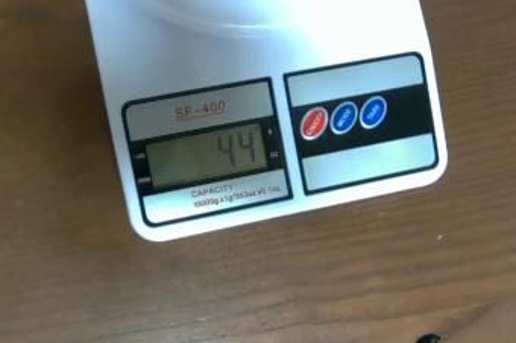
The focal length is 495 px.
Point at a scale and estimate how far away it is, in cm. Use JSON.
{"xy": [252, 219], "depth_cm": 22.0}
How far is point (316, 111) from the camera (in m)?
0.22
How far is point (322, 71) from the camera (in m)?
0.22
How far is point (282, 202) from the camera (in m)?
0.22
